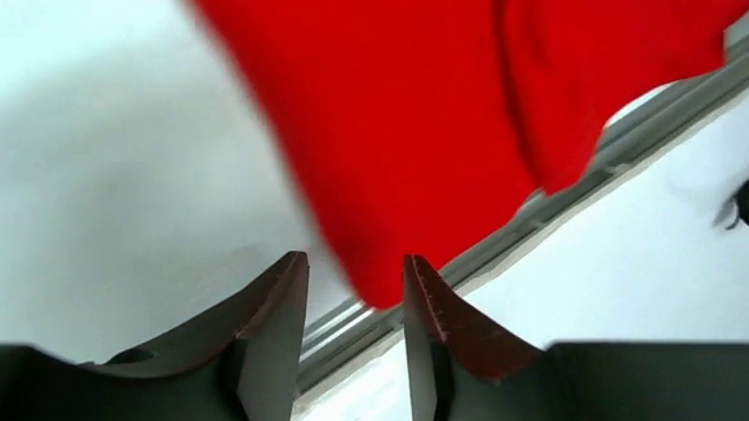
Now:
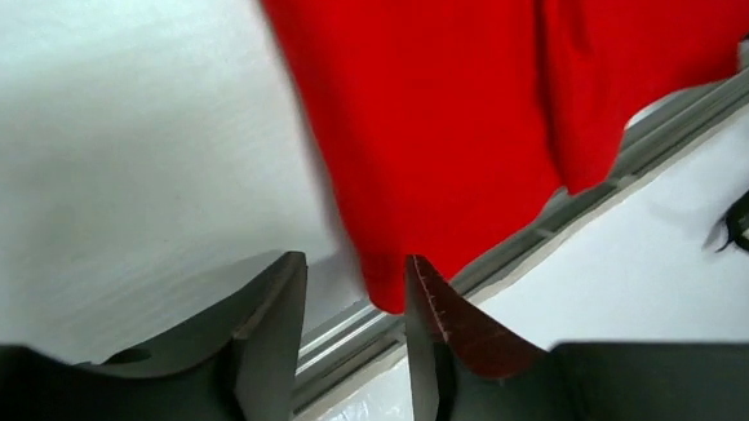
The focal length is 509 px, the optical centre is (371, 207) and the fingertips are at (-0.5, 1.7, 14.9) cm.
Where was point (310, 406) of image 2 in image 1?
[315, 386]
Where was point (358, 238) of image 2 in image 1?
[338, 242]
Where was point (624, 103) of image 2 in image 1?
[598, 108]
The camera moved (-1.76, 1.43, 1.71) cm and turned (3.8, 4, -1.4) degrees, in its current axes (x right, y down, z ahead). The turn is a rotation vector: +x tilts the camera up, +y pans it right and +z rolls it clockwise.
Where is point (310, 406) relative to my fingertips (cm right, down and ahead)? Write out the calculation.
In image 1: (315, 386)
Lens distortion: small
Corrected for the turn = (315, 386) rotated by (-3.8, -4, 1.4) degrees = (272, 425)
Parallax in x = 272 - 310 = -38 px
Pixels from centre = 272 - 371 = -99 px
Depth = (focal length × move right - pixels from centre × move ahead) / parallax = (509 × (-1.76) - (-99) × 1.71) / (-38) = (-895.84 - (-169.29)) / (-38) = -726.55 / (-38) = 19.1 cm
Right of the camera = (x - centre x) × depth / focal length = (310 - 371) × 19.1 / 509 = -2.3 cm
Down from the camera = (y - centre y) × depth / focal length = (406 - 207) × 19.1 / 509 = 7.5 cm
Offset = (right, down, depth) - fingertips = (-2.3, 7.5, 19.1) - (-0.5, 1.7, 14.9) = (-1.8, 5.8, 4.2) cm
Between the fingers? no
